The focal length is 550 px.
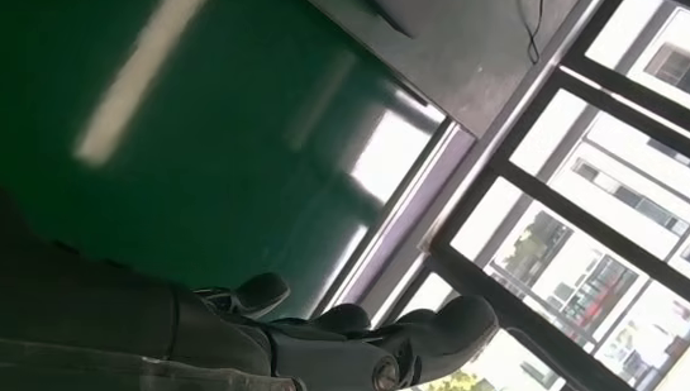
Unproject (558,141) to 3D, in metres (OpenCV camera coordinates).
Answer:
(0.916, -0.233, 2.312)

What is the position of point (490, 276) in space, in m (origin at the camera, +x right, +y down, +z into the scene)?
(0.615, 0.341, 2.302)

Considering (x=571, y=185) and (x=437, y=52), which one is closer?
(x=437, y=52)

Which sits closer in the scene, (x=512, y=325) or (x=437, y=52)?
(x=437, y=52)

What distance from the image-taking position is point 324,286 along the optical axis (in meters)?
0.76

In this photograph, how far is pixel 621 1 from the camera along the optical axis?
230.2 centimetres

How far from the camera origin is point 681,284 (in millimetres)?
2046

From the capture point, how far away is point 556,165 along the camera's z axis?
2.31 m

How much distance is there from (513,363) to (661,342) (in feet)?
1.83

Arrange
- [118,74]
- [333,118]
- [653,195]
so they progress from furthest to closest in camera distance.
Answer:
[653,195]
[333,118]
[118,74]

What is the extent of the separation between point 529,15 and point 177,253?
0.50 m

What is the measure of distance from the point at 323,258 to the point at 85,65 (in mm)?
436

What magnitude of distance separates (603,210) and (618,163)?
204 millimetres

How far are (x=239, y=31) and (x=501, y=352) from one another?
2.15 m

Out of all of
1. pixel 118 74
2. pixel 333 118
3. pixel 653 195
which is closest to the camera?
pixel 118 74

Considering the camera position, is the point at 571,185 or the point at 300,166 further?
the point at 571,185

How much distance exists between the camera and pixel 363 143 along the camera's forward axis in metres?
0.62

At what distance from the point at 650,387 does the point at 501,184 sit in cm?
95.7

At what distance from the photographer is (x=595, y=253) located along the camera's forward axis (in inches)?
86.35

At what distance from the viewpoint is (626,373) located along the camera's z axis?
2.08m

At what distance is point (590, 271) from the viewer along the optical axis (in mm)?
2190

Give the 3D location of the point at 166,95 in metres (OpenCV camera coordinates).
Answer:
(-0.127, -0.072, 0.389)

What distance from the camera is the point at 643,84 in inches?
88.17
